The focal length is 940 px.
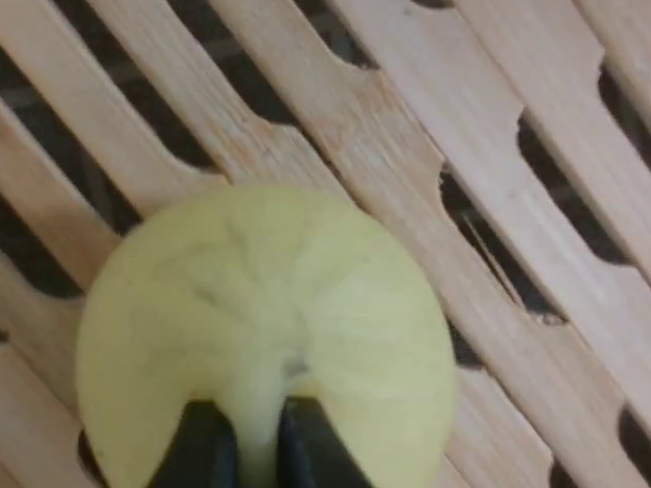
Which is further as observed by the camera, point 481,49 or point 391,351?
point 481,49

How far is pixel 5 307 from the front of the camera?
13.8 cm

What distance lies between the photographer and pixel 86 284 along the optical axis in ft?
0.459

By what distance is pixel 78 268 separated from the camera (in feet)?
0.457

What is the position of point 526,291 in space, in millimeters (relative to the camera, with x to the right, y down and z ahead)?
(31, 7, 153)

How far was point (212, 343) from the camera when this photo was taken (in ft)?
0.378

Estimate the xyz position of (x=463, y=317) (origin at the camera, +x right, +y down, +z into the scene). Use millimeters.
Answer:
(21, 11, 152)

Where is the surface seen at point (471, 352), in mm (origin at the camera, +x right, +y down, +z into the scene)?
(23, 17, 155)

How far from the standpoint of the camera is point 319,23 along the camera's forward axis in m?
0.140

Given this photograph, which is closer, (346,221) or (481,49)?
(346,221)

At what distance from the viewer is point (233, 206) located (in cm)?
12.2

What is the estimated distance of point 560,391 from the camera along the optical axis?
157 mm

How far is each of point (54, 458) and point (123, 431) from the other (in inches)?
1.28

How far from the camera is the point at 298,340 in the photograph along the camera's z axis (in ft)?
0.382

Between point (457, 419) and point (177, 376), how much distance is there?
0.057 meters

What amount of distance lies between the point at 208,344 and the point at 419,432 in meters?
0.030

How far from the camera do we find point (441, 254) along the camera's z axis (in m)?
0.149

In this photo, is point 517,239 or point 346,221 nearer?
point 346,221

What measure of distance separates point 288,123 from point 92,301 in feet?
0.134

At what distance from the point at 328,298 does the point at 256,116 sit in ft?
0.116
